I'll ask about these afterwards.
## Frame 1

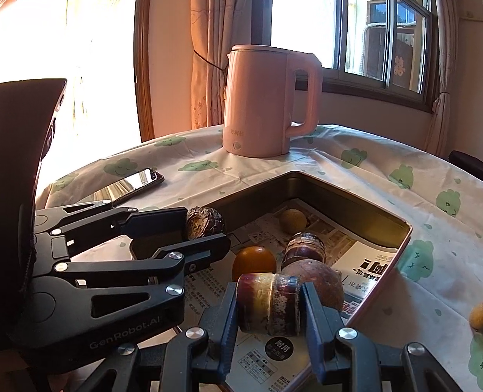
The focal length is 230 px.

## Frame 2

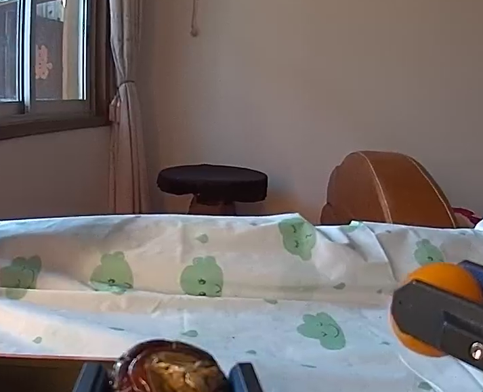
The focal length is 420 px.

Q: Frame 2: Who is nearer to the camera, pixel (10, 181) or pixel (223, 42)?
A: pixel (10, 181)
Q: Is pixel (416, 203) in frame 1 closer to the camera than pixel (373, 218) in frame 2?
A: yes
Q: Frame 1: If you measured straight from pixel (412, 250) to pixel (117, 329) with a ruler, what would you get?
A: 267 mm
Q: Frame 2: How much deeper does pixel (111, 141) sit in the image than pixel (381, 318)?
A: 1943 mm
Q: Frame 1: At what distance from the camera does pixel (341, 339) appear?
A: 62 mm
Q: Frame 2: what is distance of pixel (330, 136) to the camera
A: 2523 mm
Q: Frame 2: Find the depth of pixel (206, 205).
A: 2185 mm
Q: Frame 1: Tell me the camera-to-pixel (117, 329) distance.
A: 67 mm
